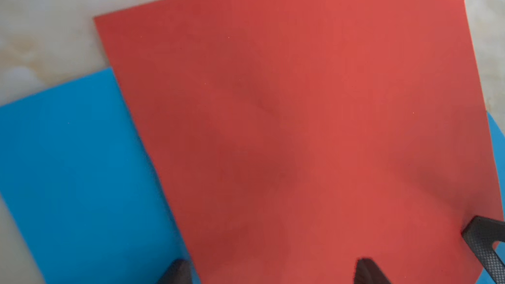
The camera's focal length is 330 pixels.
From fingertips to the red paper at (300, 85), what's the distance (mm)? No need to be exact. Leave out the unit. -> 60
gripper-frame offset to the blue paper at (59, 146) (mm)? No need to be exact. Leave out the unit. Positive means right and down and forward. -> -53, -41, +4
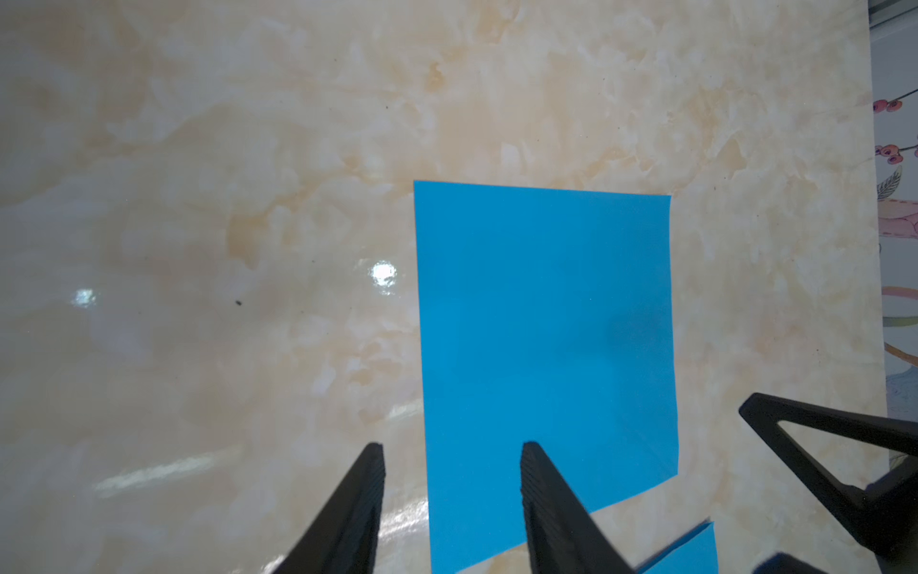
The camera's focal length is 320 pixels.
From fingertips to the blue paper at (543, 268), what's the distance (mm)? No need to be exact. Leave out the unit. -> 121
